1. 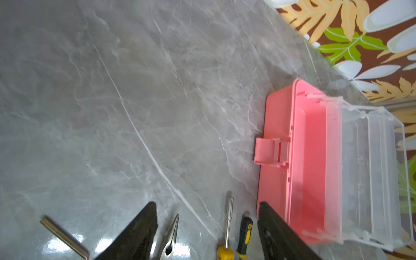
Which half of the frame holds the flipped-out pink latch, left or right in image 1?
right
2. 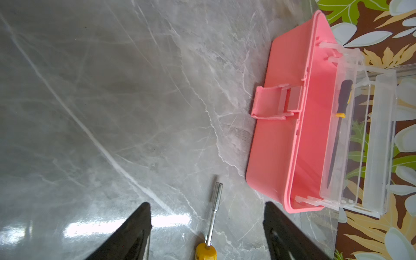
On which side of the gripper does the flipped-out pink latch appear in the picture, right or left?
right
